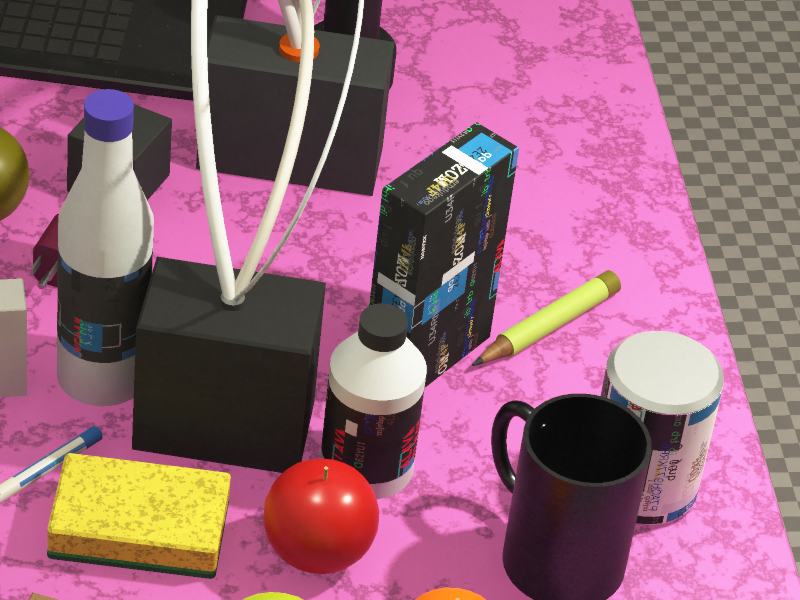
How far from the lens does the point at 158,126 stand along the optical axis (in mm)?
1986

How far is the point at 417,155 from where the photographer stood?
2071 millimetres

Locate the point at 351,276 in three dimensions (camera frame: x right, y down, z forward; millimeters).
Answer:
(-34, -16, 1970)

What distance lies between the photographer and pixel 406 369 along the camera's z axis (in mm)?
1760

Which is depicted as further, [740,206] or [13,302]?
[740,206]

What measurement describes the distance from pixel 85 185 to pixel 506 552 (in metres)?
0.349

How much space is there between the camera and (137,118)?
199.0 centimetres

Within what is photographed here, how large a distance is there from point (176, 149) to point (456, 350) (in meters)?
0.287

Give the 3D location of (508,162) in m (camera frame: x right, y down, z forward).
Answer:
(0.070, -0.088, 1.820)

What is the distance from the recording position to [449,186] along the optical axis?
178.6 cm

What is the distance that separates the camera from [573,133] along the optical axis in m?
2.106

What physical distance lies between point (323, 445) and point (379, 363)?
0.092 m

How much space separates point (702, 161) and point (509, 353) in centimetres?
155.0

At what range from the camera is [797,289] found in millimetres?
3271

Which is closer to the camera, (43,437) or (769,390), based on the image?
(43,437)

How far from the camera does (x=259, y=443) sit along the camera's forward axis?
1.809 meters

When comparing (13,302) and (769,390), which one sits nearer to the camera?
(13,302)
